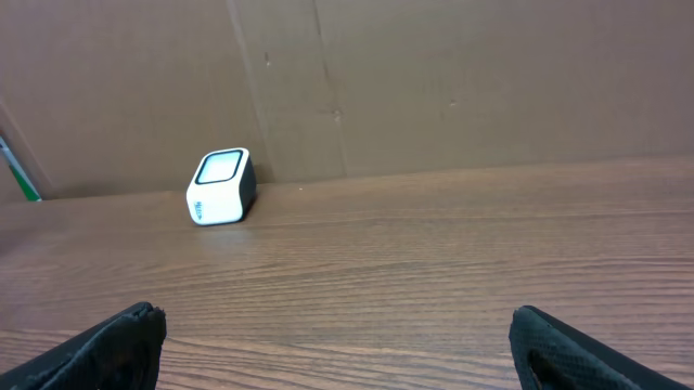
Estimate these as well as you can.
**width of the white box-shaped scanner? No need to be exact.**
The width of the white box-shaped scanner is 0.11 meters.

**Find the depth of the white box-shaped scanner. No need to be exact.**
The estimated depth of the white box-shaped scanner from the camera is 0.55 meters.

